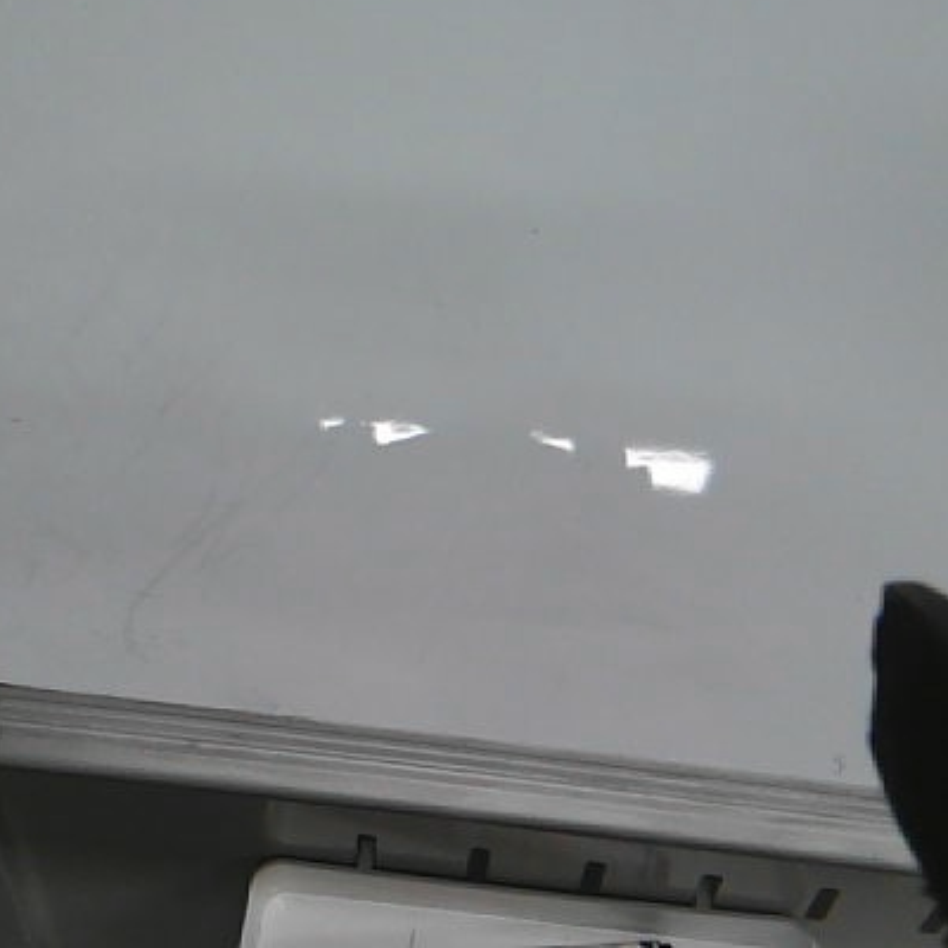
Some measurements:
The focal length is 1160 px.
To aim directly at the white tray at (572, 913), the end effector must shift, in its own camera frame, down.
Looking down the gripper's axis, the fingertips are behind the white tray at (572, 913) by 222 millimetres.
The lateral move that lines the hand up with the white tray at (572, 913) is 50 millimetres to the right.
